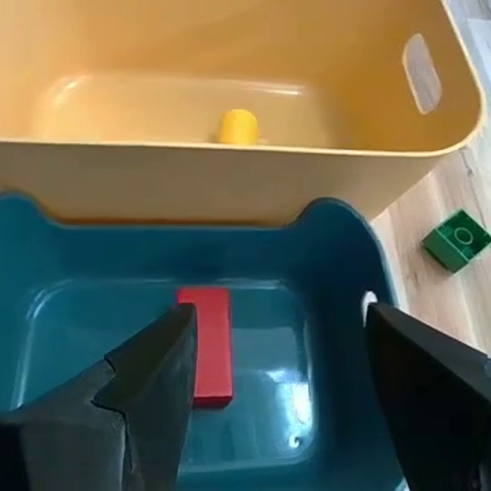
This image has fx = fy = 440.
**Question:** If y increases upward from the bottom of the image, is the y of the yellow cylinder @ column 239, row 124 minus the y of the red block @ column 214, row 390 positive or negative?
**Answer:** Positive

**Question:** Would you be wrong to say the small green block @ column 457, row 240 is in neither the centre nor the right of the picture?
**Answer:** Yes

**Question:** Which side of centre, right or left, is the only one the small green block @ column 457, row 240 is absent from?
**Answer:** Left

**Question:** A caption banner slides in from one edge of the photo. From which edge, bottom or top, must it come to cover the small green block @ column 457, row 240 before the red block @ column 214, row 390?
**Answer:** Top

